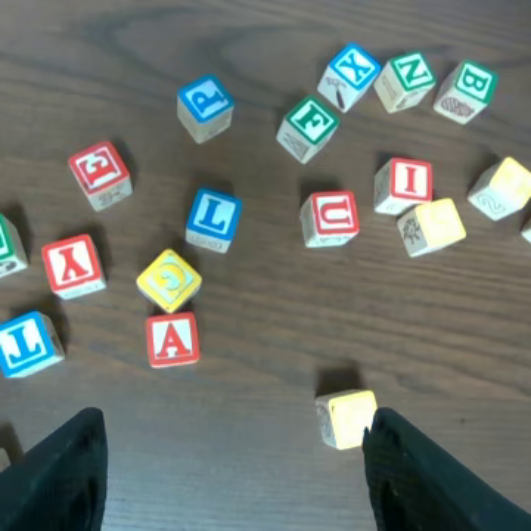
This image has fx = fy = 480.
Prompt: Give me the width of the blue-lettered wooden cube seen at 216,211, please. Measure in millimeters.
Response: A gripper closing on the blue-lettered wooden cube seen at 216,211 needs an opening of about 30 mm.

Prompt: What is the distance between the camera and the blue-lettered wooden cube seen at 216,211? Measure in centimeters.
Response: The range from the camera to the blue-lettered wooden cube seen at 216,211 is 31.1 cm.

